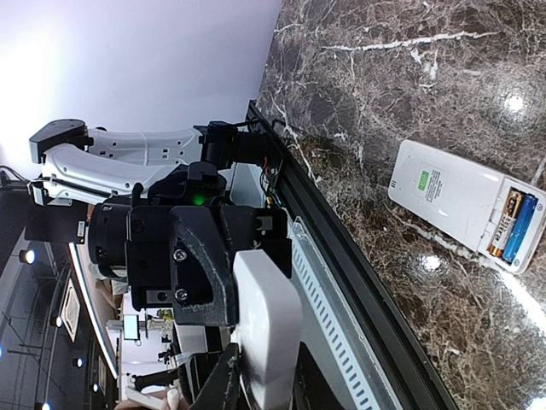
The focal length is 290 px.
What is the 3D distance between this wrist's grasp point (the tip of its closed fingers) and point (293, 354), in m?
0.028

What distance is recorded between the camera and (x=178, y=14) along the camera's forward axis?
0.540 meters

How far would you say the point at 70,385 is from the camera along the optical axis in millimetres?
3465

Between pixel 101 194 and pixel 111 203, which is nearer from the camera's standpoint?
pixel 111 203

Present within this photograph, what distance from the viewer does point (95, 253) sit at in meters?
0.208

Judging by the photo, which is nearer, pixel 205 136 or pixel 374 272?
pixel 374 272

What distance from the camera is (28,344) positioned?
2.924m

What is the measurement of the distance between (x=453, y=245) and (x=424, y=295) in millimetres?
51

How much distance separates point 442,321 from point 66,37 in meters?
0.827

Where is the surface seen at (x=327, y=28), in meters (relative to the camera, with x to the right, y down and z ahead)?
(0.092, -0.261, 0.370)

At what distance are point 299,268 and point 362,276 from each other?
0.141 m

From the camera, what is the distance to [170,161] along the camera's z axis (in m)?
0.464

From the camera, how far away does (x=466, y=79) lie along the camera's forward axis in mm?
175

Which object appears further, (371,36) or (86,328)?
(86,328)

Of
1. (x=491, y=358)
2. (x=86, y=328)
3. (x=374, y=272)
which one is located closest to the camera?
(x=491, y=358)

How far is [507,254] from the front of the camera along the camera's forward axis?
13.6 cm

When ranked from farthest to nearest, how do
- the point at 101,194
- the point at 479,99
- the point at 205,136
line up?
the point at 205,136 > the point at 101,194 > the point at 479,99

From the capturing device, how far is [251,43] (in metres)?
0.616

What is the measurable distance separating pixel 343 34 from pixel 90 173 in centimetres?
36.1

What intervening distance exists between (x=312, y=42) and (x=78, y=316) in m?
5.443

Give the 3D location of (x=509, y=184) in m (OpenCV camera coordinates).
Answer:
(0.151, -0.013, 0.136)

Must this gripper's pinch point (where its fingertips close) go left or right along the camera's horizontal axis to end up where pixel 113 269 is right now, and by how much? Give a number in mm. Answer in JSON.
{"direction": "left", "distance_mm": 126}

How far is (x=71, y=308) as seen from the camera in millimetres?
3984

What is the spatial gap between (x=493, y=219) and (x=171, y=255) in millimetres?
197

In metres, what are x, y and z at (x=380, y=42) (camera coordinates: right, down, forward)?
(0.125, -0.178, 0.268)

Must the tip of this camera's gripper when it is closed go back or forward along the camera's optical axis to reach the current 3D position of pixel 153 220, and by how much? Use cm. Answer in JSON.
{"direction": "forward", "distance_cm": 6.0}

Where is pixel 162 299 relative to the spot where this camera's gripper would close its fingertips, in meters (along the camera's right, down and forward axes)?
(-0.064, 0.006, 0.074)
